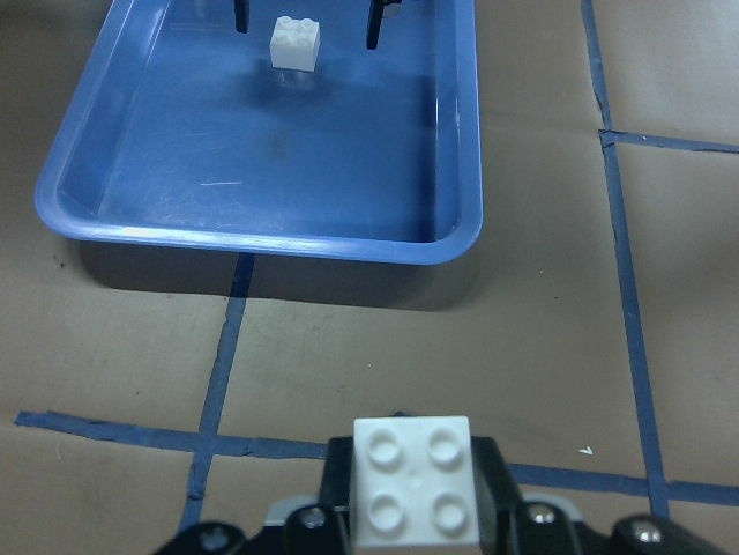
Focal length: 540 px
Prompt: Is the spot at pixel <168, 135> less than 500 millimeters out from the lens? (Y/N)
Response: Y

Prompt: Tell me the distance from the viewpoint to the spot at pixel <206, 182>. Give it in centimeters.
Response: 35.6

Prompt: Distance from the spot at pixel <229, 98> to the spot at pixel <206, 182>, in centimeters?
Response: 7.5

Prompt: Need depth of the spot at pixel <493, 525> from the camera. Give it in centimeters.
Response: 12.3

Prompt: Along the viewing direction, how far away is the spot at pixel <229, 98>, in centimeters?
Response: 39.0

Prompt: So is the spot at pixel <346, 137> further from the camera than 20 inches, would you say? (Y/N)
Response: N

